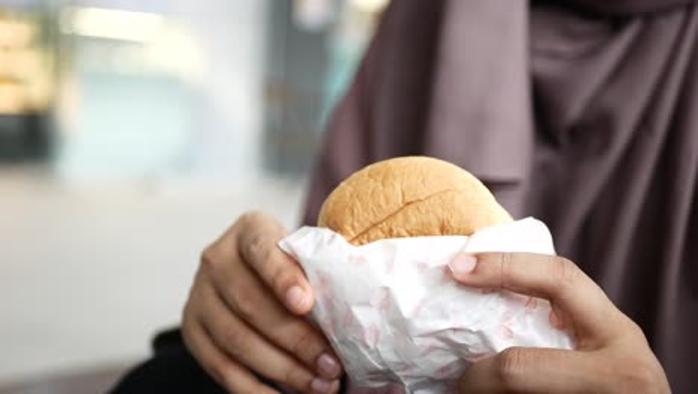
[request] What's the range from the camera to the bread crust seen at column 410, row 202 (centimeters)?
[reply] 54.7 cm
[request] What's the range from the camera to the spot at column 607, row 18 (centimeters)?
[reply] 76.1 cm
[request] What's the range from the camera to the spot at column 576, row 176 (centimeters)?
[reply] 75.7 cm
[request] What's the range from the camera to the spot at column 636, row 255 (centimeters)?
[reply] 73.5 cm
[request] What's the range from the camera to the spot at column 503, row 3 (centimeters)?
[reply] 76.1 cm
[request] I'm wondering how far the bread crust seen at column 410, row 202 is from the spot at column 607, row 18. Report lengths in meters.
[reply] 0.301 m
